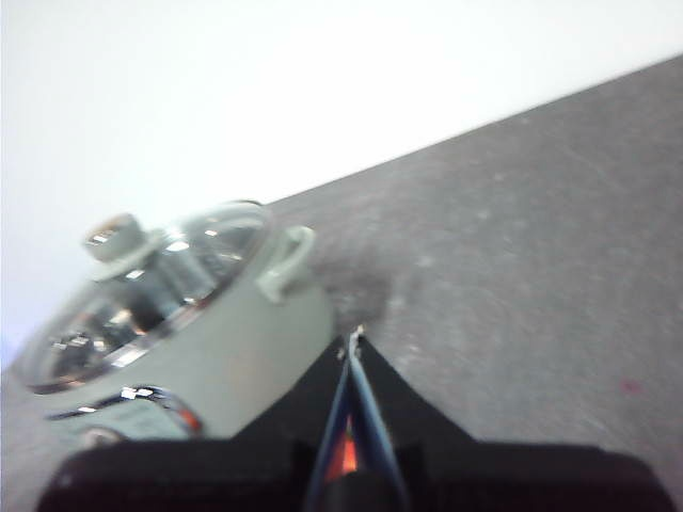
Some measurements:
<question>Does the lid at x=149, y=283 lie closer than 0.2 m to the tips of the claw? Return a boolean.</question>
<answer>false</answer>
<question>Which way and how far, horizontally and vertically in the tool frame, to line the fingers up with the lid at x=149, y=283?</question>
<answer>left 0.176 m, down 0.106 m</answer>
